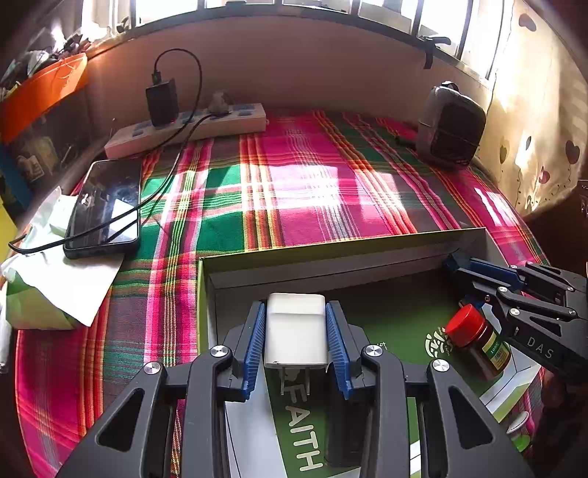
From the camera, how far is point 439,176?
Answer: It's 27.7 cm away.
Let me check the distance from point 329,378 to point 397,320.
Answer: approx 6.3 cm
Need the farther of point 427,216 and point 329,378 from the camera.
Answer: I think point 427,216.
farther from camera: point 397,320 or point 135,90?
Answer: Point 135,90 is deeper.
